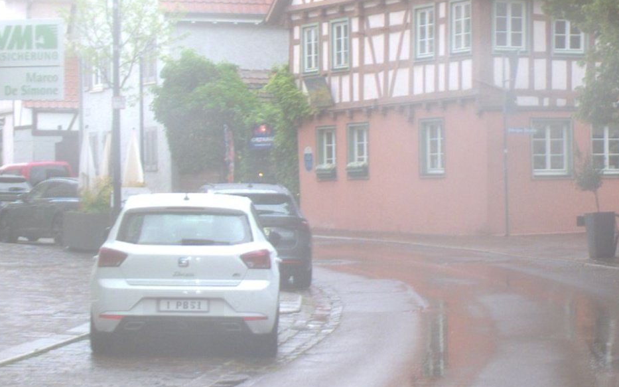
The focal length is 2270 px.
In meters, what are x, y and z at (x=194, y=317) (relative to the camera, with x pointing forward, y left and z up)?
(19.97, 1.01, -1.09)

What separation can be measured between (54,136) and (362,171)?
22.2 metres

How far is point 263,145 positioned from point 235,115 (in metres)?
1.19

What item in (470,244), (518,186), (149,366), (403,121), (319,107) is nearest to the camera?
(149,366)

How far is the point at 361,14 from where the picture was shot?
54183 mm

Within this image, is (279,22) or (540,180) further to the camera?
(279,22)

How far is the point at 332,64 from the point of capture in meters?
55.7

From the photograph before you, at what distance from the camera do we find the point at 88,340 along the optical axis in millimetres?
21021

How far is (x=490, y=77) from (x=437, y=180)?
3320mm

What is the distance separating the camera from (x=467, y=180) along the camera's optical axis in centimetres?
5027

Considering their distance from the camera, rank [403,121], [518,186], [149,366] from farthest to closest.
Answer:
1. [403,121]
2. [518,186]
3. [149,366]

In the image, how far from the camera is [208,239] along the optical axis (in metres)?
19.9

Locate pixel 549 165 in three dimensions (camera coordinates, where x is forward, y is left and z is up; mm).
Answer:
(49235, -5152, 597)

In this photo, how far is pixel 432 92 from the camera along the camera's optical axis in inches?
2017

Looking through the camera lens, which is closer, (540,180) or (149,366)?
(149,366)

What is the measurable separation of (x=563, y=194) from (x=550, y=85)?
2358 millimetres

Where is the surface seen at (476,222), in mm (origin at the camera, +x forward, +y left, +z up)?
(49919, -3638, -635)

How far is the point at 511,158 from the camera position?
48.9 metres

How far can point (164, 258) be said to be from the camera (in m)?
20.0

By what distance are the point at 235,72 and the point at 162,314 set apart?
4182cm

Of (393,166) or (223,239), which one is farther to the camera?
(393,166)

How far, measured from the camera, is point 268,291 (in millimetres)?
20003

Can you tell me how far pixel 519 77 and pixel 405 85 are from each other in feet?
13.2
